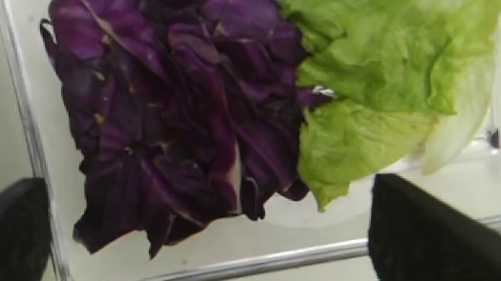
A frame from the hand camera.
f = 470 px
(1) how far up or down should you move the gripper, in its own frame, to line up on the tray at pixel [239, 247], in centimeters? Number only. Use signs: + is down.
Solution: 6.7
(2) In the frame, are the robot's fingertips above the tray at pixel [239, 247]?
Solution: yes
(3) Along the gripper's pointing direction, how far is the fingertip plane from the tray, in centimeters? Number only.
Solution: 6.9
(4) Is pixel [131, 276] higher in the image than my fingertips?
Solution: no
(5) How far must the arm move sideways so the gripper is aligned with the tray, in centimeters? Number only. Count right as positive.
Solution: 1.4
